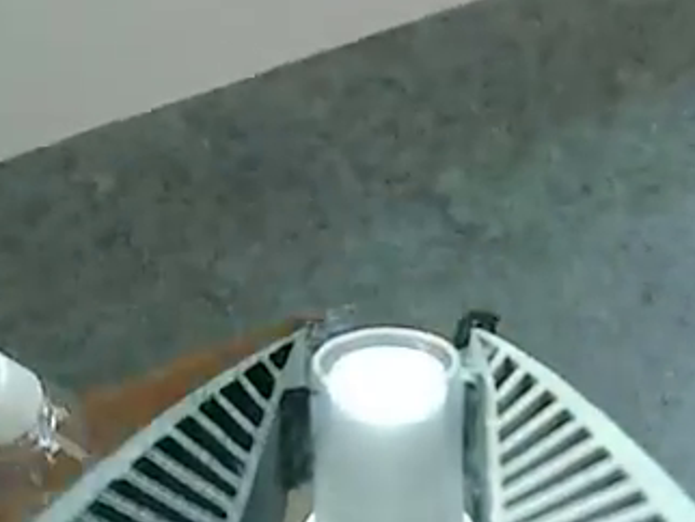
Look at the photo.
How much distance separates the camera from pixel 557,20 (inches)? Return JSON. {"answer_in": 20.9}
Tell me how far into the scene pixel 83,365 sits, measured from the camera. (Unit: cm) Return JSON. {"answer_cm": 41.1}
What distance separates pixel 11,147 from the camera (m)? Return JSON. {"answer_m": 0.472}
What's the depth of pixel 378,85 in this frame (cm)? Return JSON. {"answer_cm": 50.2}
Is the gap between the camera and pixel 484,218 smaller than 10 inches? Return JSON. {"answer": false}
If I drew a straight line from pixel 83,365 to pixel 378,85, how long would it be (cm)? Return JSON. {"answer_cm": 20.6}
